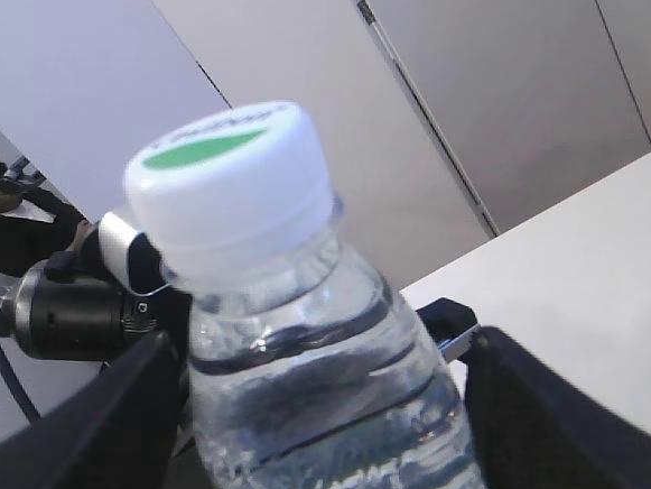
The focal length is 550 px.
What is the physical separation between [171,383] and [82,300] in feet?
0.871

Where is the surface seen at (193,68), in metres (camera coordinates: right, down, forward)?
(-0.276, -0.366, 1.141)

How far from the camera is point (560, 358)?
555 mm

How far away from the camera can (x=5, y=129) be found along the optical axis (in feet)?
3.725

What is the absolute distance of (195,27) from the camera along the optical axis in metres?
1.073

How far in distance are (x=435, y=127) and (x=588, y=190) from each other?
51.1 centimetres

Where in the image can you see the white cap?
(229, 172)

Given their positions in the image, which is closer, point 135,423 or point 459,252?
point 135,423

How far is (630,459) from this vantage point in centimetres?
7.3

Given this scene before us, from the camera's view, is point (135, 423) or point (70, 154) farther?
point (70, 154)

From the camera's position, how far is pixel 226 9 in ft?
3.455

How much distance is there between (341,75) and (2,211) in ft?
5.309

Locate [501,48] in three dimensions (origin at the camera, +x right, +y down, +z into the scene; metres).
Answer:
(0.360, -0.401, 1.123)

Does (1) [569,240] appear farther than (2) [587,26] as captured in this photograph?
No

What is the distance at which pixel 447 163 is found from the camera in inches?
48.32

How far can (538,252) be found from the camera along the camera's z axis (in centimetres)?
68.8

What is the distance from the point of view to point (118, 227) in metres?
0.262

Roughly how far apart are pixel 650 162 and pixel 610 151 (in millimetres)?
655
